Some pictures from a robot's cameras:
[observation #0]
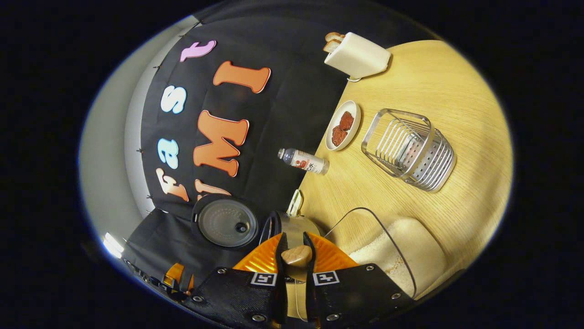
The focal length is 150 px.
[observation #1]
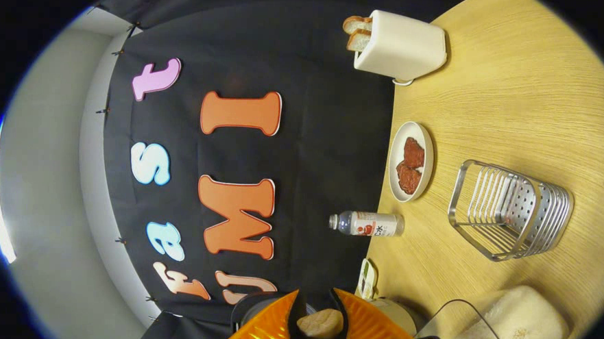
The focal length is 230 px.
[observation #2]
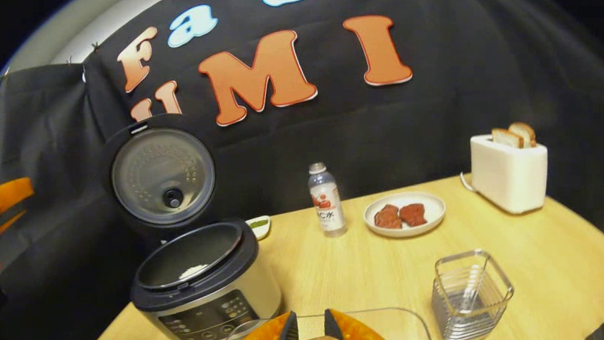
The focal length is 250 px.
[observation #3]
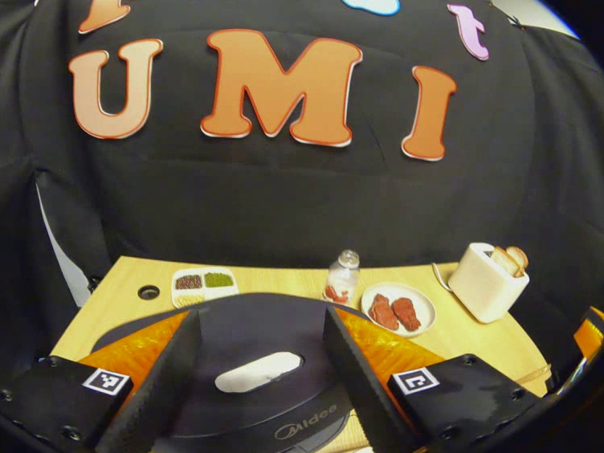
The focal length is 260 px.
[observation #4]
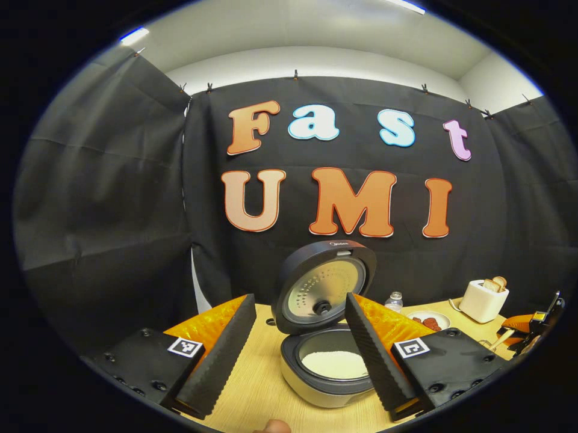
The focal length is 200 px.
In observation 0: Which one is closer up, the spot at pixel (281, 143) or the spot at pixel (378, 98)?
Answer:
spot at pixel (378, 98)
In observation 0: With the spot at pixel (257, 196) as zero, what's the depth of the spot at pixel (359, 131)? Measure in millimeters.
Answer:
-492
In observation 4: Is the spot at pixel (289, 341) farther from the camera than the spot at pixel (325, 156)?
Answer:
No.
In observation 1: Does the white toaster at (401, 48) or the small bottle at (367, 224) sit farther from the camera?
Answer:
small bottle
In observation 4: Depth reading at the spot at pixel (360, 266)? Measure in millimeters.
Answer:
353
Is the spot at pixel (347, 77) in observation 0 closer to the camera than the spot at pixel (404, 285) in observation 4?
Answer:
Yes.
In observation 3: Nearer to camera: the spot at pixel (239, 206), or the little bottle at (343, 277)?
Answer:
little bottle at (343, 277)
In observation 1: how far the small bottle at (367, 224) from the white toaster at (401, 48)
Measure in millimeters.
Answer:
445
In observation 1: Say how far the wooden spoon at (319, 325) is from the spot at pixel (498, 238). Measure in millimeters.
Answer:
287
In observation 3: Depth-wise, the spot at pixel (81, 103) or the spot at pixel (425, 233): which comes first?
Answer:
spot at pixel (81, 103)
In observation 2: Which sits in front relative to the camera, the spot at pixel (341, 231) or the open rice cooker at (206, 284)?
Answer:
open rice cooker at (206, 284)
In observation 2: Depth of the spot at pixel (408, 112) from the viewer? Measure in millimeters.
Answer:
698
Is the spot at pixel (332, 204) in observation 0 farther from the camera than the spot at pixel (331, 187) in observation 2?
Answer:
No.
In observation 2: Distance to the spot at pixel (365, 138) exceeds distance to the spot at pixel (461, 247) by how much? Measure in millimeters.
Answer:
379
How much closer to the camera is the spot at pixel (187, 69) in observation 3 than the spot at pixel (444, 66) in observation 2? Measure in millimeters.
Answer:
196
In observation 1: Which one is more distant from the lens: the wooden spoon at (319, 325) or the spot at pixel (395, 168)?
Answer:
spot at pixel (395, 168)
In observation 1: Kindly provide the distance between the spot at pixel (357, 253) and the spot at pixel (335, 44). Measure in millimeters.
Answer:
900
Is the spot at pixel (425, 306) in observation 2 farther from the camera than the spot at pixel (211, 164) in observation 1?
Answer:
No.
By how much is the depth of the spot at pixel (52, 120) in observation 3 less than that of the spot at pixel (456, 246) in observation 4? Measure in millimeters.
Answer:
238
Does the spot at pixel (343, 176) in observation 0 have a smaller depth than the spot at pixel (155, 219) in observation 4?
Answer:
Yes.
